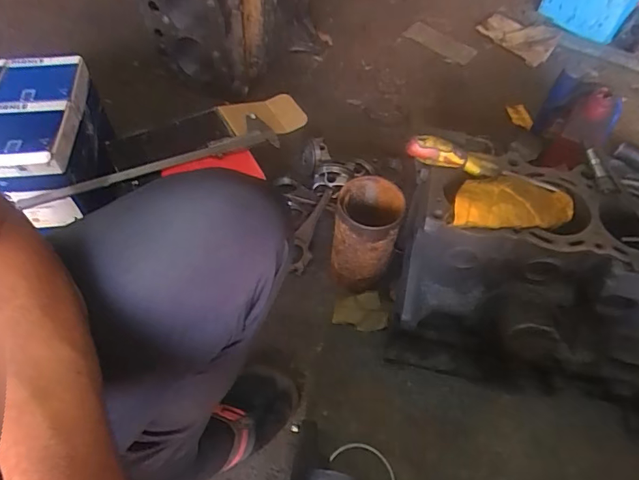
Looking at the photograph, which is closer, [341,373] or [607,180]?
[607,180]

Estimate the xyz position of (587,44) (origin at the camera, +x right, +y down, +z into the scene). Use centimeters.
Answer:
(66.5, -48.4, 116.5)

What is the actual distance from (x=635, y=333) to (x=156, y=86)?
43.48 inches

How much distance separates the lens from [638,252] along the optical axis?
1.779 feet

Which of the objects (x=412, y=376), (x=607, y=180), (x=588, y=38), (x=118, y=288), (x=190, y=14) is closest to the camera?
(x=118, y=288)

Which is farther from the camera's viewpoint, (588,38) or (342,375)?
(588,38)

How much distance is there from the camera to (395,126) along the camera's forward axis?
102.1 centimetres

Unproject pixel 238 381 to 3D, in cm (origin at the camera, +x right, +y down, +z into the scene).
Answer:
(-11.9, 20.8, 68.9)

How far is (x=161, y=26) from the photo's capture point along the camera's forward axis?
38.95 inches

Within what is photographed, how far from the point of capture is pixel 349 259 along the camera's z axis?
0.730 m

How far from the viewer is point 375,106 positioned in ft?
3.600

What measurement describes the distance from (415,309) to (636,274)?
25.6 cm

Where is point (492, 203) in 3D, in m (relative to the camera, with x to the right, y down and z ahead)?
(0.199, -0.042, 0.539)

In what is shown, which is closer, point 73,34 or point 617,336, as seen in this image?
point 617,336

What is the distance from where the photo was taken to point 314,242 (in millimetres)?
872

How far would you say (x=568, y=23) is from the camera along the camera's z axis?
1.236 metres

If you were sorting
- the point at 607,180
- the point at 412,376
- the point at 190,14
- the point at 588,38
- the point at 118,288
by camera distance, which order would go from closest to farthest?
the point at 118,288 < the point at 607,180 < the point at 412,376 < the point at 190,14 < the point at 588,38

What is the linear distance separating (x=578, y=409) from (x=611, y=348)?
4.49 inches

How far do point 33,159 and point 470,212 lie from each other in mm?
607

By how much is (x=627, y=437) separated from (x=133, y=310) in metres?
0.710

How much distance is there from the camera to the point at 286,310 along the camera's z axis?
77.9 centimetres

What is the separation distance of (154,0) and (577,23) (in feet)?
3.390

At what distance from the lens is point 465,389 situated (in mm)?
714
